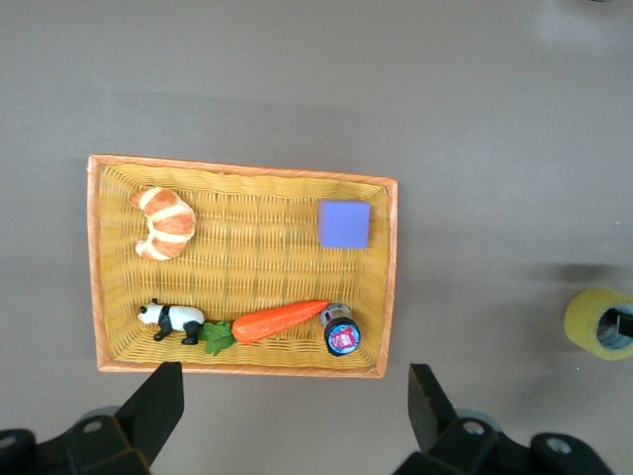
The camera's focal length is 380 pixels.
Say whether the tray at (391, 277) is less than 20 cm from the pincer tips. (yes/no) no
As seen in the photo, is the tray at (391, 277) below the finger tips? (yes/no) no
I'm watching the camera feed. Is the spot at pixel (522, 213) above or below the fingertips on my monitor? above
